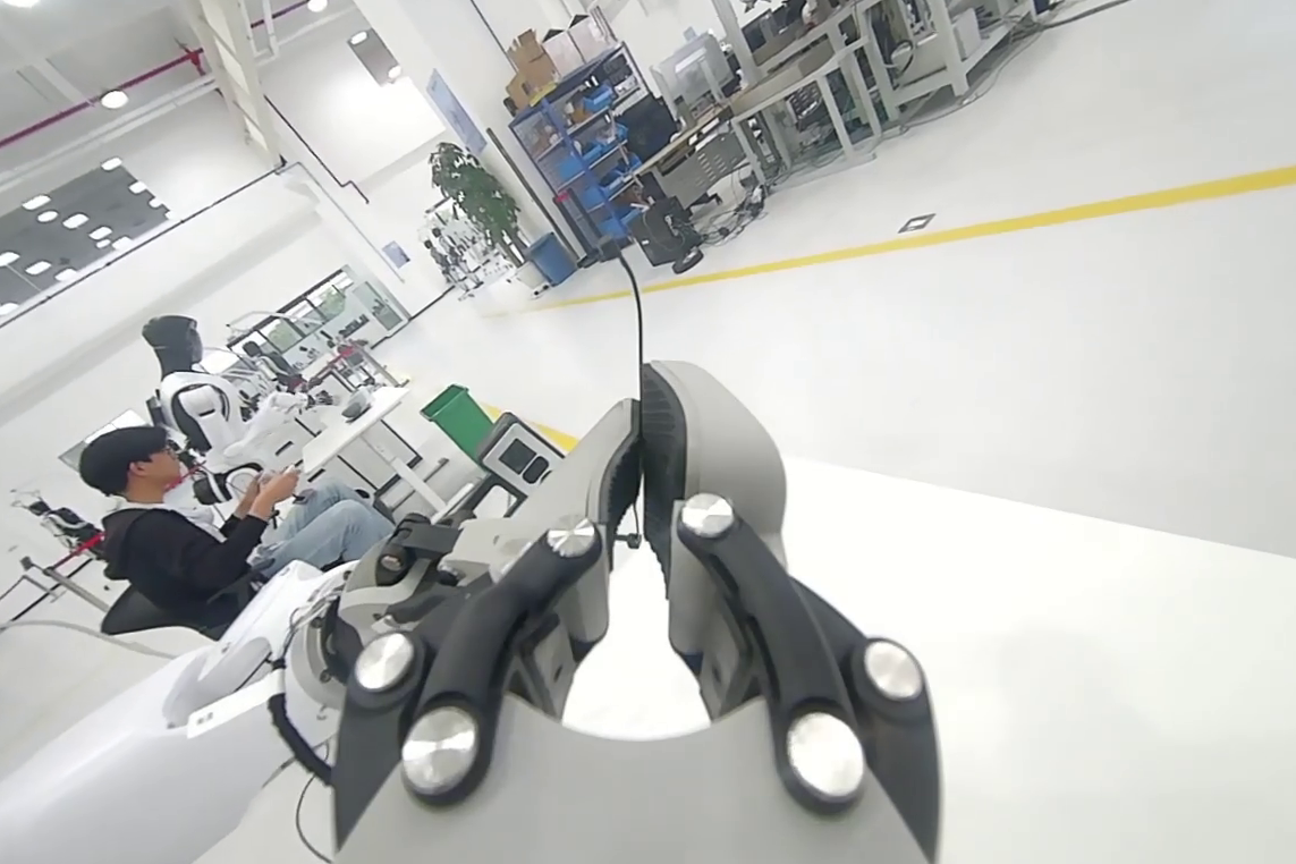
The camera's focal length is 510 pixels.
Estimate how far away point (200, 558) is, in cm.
167.9
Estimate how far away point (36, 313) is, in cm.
442.0
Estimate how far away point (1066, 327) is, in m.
1.364
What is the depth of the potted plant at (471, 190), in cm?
497.9
